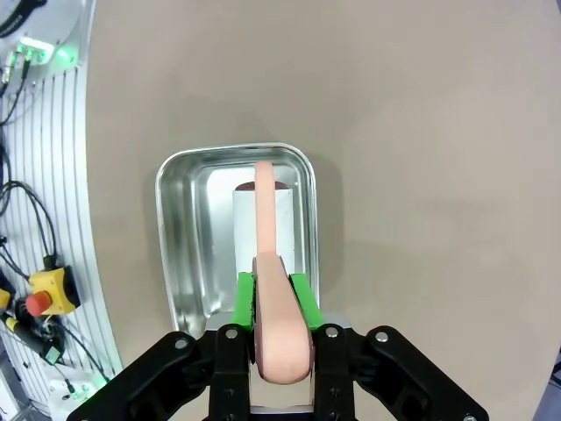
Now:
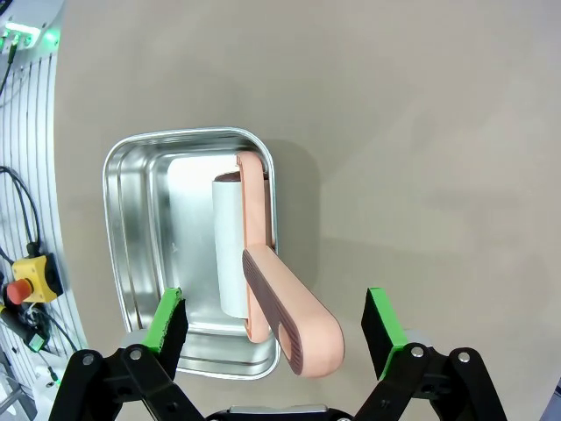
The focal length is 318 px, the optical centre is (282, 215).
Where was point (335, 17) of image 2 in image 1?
[352, 46]
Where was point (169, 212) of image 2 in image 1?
[209, 219]
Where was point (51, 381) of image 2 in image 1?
[67, 393]
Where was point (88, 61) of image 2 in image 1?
[122, 79]
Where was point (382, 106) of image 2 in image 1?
[394, 123]
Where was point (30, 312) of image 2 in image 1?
[45, 325]
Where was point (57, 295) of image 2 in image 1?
[75, 306]
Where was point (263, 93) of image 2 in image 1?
[293, 113]
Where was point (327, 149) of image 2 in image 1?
[350, 160]
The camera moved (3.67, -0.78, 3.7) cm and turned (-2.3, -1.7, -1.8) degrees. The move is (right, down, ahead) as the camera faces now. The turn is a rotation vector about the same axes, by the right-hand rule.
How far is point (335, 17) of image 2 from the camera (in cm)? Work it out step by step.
In image 1: (352, 46)
Lens distortion: too large to triangulate
Depth ≈ 21.8 cm
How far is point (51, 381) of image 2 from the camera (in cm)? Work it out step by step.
In image 1: (67, 393)
Lens distortion: too large to triangulate
Depth ≈ 47.9 cm
